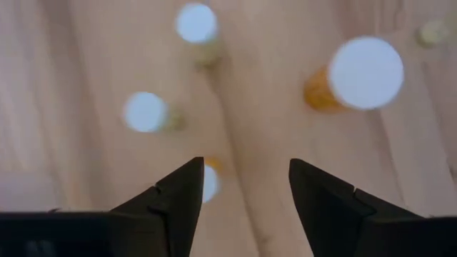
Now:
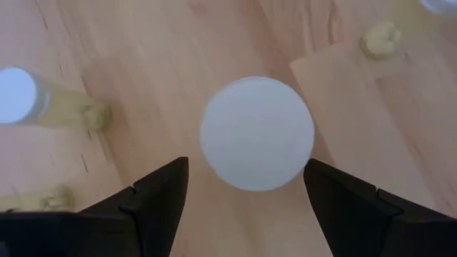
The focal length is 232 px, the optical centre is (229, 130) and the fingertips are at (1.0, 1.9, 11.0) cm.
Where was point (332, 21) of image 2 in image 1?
[398, 12]
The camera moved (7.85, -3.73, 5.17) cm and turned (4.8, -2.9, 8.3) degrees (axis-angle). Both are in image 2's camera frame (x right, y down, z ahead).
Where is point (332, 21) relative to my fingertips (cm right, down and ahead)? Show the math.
Same point in image 1: (398, 12)
Lens distortion: small
Corrected for the turn = (398, 12) rotated by (-4.8, 2.9, -8.3) degrees = (391, 8)
Disparity in x = 391 − 332 = 59 px
Pixels from centre = 391 − 229 = 162 px
Depth = (focal length × move right − pixels from centre × move ahead) / disparity = (232 × 7.85 − 162 × 5.17) / 59 = (1821.2 − 837.54) / 59 = 983.66 / 59 = 16.7 cm
Right of the camera = (x − centre x) × depth / focal length = (332 − 229) × 16.7 / 232 = 7.4 cm
Down from the camera = (y − centre y) × depth / focal length = (21 − 130) × 16.7 / 232 = -7.8 cm
From the fingertips = (right, down, depth) − fingertips = (7.4, -7.8, 16.7) − (1.0, 1.9, 11.0) = (6.4, -9.7, 5.7) cm
Between the fingers? no
